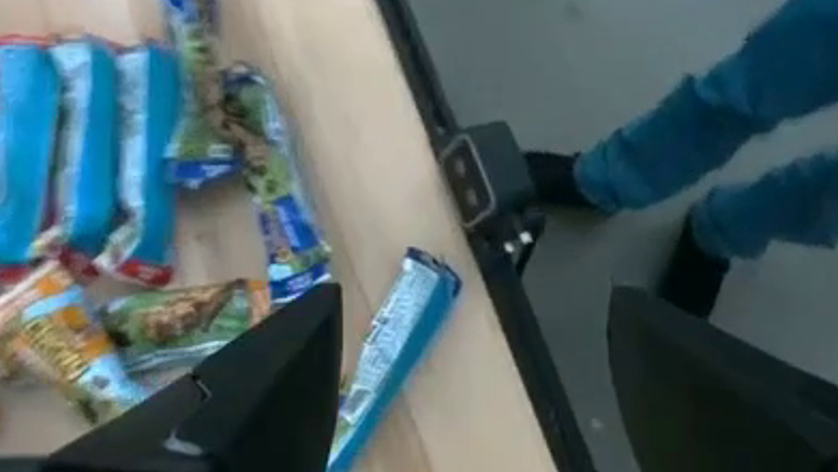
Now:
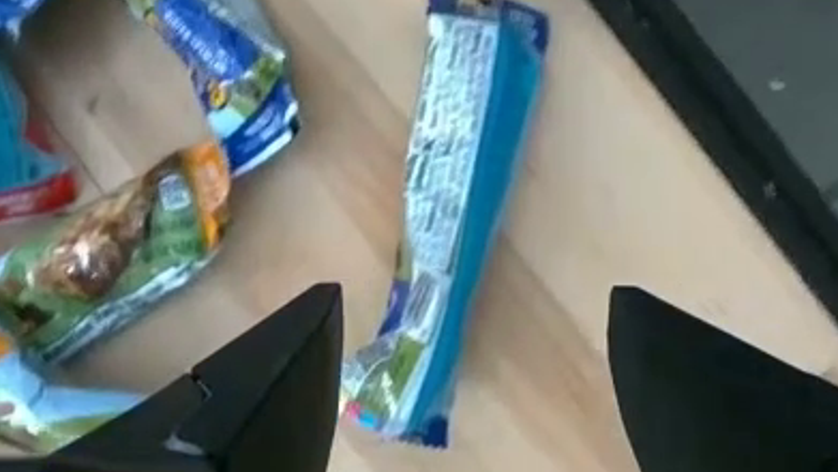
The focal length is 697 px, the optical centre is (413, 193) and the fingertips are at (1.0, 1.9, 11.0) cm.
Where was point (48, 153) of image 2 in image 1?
[171, 253]
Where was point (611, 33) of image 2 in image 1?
[491, 302]
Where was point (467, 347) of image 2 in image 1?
[368, 443]
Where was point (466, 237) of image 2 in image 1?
[390, 376]
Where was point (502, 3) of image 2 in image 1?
[443, 265]
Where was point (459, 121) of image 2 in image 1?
[405, 315]
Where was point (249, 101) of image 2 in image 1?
[300, 266]
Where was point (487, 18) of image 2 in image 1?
[434, 270]
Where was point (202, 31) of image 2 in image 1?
[293, 222]
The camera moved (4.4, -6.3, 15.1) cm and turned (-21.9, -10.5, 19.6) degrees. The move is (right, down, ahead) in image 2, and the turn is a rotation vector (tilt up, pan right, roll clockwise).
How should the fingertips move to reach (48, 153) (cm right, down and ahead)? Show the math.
In image 1: (171, 253)
Lens distortion: small
With the camera's turn undone = (171, 253) rotated by (21.9, 10.5, -19.6) degrees = (290, 45)
Disparity in x = 290 − 48 = 242 px
Pixels from centre = 290 − 413 = -123 px
Depth = (focal length × move right − pixels from centre × move ahead) / disparity = (697 × 4.4 − (-123) × 15.1) / 242 = (3066.8 − (-1857.3)) / 242 = 4924.1 / 242 = 20.3 cm
Right of the camera = (x − centre x) × depth / focal length = (48 − 413) × 20.3 / 697 = -10.6 cm
Down from the camera = (y − centre y) × depth / focal length = (153 − 193) × 20.3 / 697 = -1.2 cm
From the fingertips = (right, down, depth) − fingertips = (-10.6, -1.2, 20.3) − (1.0, 1.9, 11.0) = (-11.6, -3.1, 9.3) cm
Between the fingers? no
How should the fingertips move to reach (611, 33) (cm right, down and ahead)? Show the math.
In image 1: (491, 302)
Lens distortion: small
With the camera's turn undone = (491, 302) rotated by (21.9, 10.5, -19.6) degrees = (614, -23)
Disparity in y = -23 − 33 = -56 px
Pixels from centre = -23 − 193 = -216 px
Depth = (focal length × move down − pixels from centre × move ahead) / disparity = (697 × (-6.3) − (-216) × 15.1) / (-56) = (-4391.1 − (-3261.6)) / (-56) = -1129.5 / (-56) = 20.2 cm
Right of the camera = (x − centre x) × depth / focal length = (611 − 413) × 20.2 / 697 = 5.7 cm
Down from the camera = (y − centre y) × depth / focal length = (33 − 193) × 20.2 / 697 = -4.6 cm
From the fingertips = (right, down, depth) − fingertips = (5.7, -4.6, 20.2) − (1.0, 1.9, 11.0) = (4.7, -6.5, 9.2) cm
Between the fingers? no
